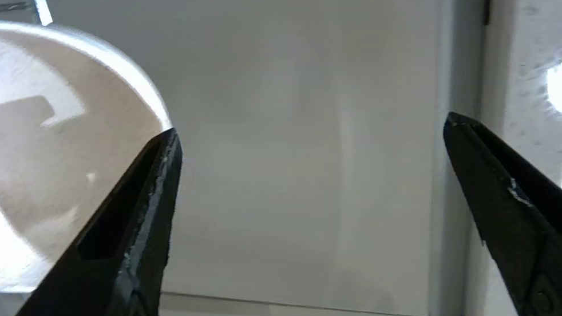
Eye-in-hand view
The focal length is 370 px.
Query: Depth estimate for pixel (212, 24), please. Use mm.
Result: around 271 mm
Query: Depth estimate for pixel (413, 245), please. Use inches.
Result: around 11.9 in
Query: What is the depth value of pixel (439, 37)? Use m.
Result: around 0.243 m
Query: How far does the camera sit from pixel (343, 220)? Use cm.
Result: around 30.9 cm
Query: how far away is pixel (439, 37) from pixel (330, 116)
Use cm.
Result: around 9.1 cm
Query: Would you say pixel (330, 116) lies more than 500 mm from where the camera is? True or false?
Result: false
